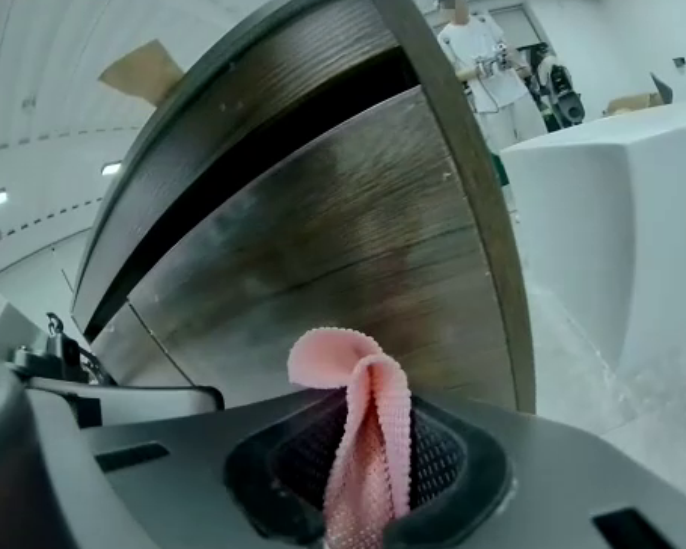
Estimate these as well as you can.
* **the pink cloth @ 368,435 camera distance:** 8 cm
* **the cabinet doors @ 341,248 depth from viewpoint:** 14 cm
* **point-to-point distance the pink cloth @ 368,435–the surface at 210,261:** 16 cm
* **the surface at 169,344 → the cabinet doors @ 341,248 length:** 26 cm
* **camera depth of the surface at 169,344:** 25 cm
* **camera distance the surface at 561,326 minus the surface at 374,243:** 41 cm
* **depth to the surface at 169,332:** 23 cm
